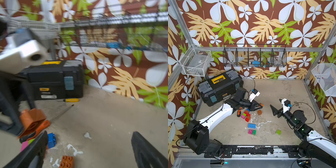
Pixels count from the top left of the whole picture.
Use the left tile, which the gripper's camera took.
The orange lego cube at [33, 117] lies at roughly 13.7 cm from the camera.
In the photo, the orange lego cube at [33, 117] is found to the left of the gripper.
